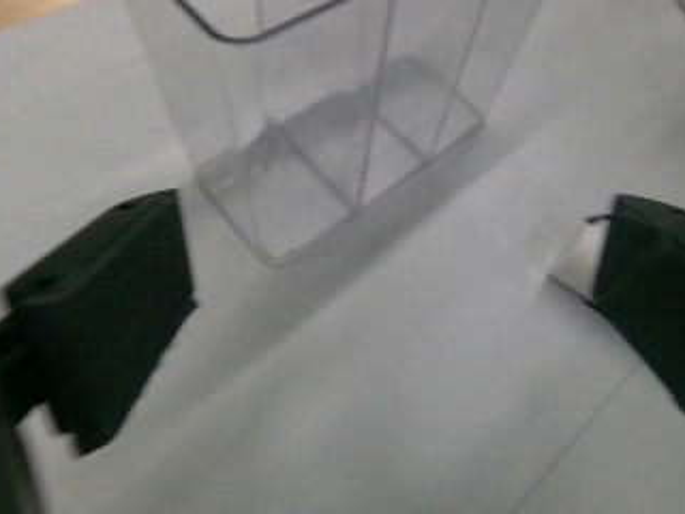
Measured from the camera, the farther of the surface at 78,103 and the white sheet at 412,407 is the surface at 78,103.
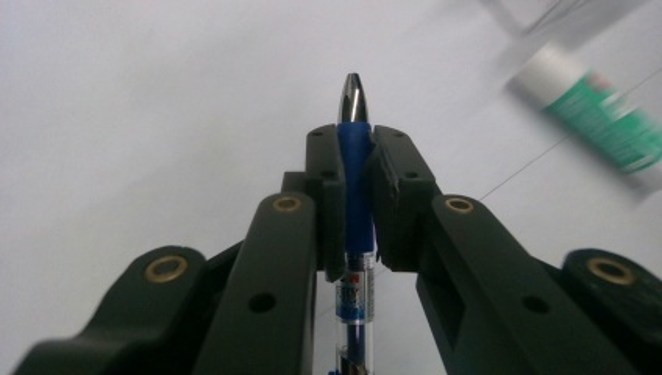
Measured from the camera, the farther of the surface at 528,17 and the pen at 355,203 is the surface at 528,17.
